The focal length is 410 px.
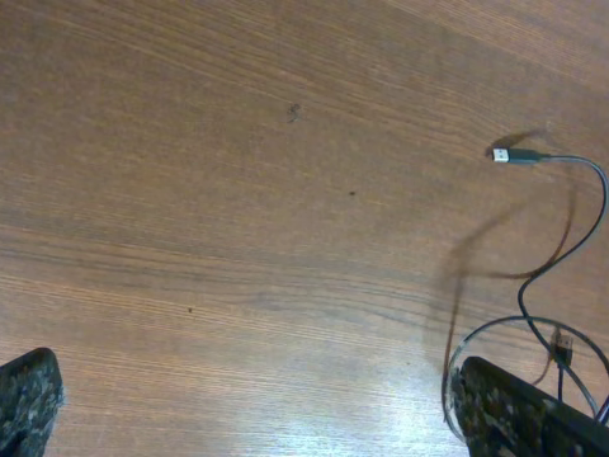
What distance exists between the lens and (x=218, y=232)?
32.4 centimetres

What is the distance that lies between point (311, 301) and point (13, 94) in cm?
27.4

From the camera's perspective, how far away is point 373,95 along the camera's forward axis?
0.361 metres

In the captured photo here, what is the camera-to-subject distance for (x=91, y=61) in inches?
11.08

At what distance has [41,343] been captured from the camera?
28.5 cm

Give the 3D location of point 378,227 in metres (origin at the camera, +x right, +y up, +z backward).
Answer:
(0.065, 0.001, -0.374)

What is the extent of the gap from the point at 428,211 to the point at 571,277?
0.193 meters

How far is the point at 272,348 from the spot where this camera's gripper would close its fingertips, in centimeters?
26.3

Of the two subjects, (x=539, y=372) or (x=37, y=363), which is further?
(x=539, y=372)

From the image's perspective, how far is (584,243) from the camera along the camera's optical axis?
0.459 m

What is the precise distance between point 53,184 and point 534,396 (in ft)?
1.002

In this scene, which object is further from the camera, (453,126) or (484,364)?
(453,126)

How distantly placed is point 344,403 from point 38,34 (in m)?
0.382

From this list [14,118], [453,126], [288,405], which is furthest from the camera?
[453,126]

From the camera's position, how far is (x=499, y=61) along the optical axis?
403 mm

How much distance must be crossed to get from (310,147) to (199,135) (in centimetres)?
9.1

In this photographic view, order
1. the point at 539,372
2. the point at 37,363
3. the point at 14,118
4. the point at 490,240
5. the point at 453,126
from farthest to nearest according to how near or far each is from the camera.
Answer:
the point at 539,372 > the point at 490,240 > the point at 453,126 > the point at 14,118 > the point at 37,363

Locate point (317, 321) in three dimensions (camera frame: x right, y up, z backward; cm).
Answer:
(1.1, -8.1, -36.1)

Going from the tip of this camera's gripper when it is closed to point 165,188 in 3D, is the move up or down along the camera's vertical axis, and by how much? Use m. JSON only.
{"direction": "up", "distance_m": 0.064}

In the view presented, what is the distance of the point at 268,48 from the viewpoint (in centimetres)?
32.6

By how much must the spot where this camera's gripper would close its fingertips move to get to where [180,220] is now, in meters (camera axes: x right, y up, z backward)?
(-0.087, 0.040, -0.218)

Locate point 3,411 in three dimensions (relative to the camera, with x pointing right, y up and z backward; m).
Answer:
(-0.054, -0.033, -0.069)

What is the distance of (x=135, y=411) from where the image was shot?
313mm

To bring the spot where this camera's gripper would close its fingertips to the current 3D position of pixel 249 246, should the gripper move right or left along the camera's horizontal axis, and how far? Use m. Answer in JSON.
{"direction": "left", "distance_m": 0.036}

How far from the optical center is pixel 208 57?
0.310 meters

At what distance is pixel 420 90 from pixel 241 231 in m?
0.203

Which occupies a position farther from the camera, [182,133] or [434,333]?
[434,333]
